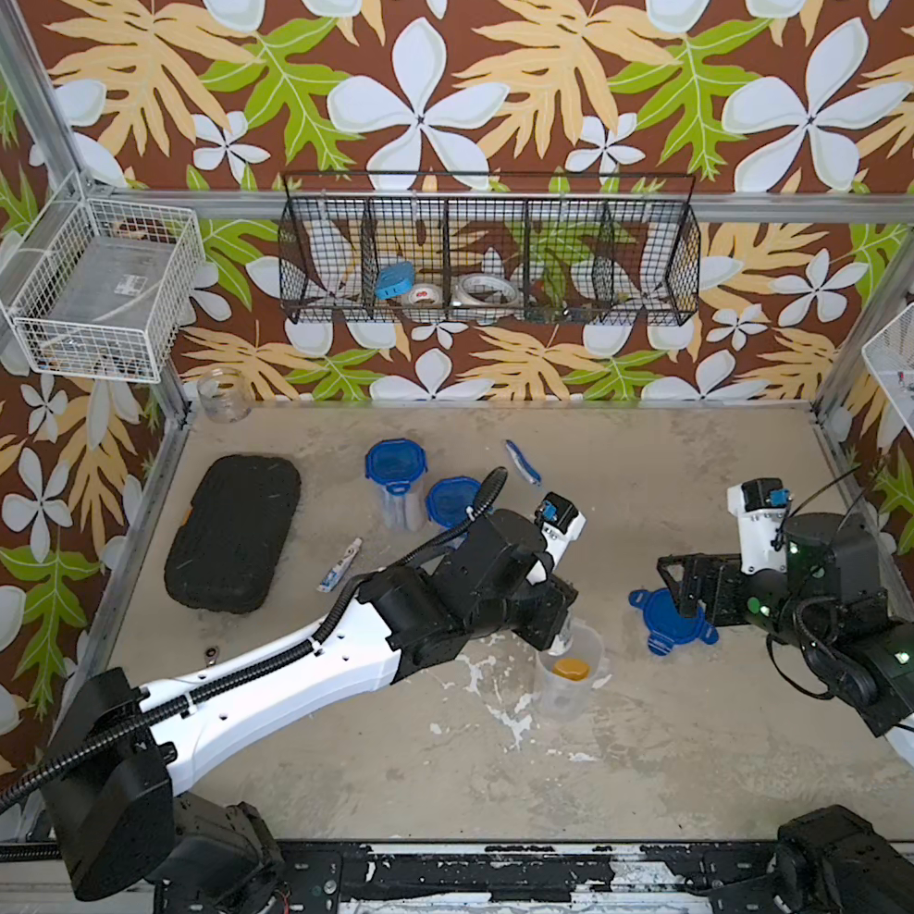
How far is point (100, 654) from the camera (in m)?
0.983
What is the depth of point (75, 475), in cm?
95.5
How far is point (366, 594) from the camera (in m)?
0.551
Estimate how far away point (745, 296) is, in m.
1.097
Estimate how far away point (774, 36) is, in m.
0.800
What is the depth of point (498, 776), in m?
0.836
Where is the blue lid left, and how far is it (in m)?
(395, 464), 0.978 m
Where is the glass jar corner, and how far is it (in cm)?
(226, 394), 123.7 cm
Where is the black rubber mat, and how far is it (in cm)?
(232, 493), 103.3 cm
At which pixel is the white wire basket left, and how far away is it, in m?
(95, 284), 0.877 m
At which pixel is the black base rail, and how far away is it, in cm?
(395, 882), 76.7 cm
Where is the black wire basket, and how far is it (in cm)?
(387, 249), 99.5 cm
